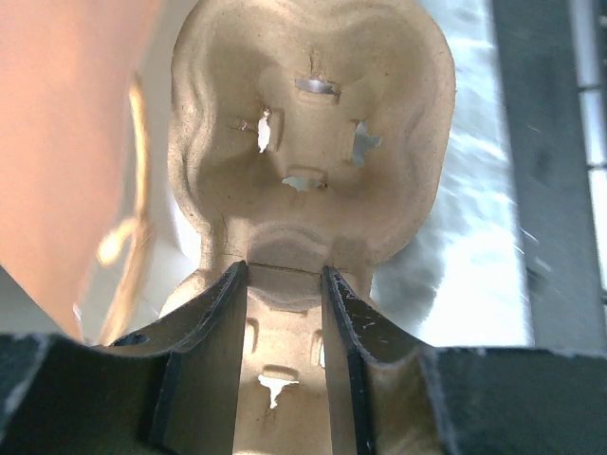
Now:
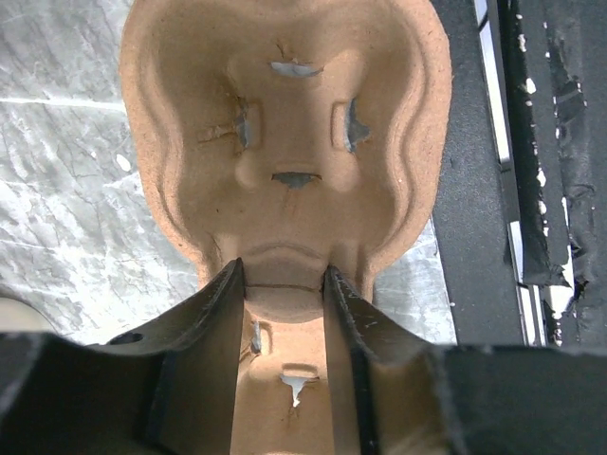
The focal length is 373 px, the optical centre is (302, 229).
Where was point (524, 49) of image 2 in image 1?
out of view
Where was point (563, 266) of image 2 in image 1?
out of view
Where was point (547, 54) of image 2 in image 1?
out of view
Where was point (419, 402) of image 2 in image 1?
on the gripper
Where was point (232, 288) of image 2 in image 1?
on the gripper
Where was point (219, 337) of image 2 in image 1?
on the gripper
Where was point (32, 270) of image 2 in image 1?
hidden
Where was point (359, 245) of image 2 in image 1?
moved
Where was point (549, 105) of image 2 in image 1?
out of view
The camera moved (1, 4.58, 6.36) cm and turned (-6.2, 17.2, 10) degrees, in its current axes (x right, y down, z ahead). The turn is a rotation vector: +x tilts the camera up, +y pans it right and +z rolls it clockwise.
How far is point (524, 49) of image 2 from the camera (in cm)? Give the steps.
In image 1: out of view, so can't triangulate
Estimated depth ≈ 14.0 cm
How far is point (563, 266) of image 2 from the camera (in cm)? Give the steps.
In image 1: out of view, so can't triangulate
Estimated depth ≈ 16.8 cm
